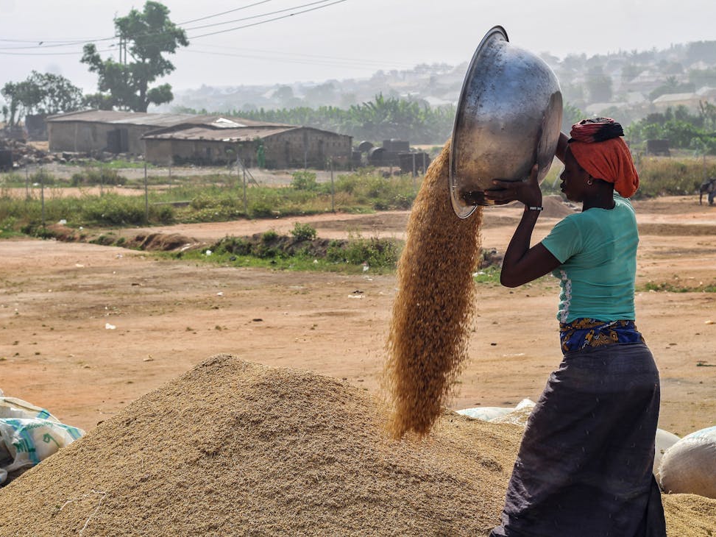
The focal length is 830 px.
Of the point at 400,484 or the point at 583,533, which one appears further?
the point at 400,484

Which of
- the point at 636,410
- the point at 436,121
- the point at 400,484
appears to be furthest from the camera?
the point at 436,121

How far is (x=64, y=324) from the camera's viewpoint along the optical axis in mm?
9328

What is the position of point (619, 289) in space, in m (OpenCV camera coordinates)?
(0.84, 0.07, 2.65)

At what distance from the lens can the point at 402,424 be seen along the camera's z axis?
10.4 feet

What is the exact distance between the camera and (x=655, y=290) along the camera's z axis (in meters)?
10.6

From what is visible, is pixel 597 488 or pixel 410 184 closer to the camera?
pixel 597 488

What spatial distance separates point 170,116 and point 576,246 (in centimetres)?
5282

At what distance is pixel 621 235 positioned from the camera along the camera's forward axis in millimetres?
2625

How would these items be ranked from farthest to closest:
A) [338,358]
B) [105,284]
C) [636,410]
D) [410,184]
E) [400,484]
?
1. [410,184]
2. [105,284]
3. [338,358]
4. [400,484]
5. [636,410]

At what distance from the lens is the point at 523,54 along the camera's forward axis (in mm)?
2862

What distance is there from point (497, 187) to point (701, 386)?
3.92m

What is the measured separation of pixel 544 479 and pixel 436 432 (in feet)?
3.60

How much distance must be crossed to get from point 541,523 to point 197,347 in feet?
18.8

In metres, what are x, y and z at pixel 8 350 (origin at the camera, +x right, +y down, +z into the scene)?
(-3.37, 0.79, 7.98)

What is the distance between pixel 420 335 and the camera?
3062 millimetres

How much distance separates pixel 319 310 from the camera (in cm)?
992

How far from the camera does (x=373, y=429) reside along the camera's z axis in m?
3.43

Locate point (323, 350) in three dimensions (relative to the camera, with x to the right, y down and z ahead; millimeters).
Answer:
(-327, 776, 7825)

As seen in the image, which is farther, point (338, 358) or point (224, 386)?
point (338, 358)

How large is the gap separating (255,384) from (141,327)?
5.91 meters

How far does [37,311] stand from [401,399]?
7987mm

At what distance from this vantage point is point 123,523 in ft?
9.84
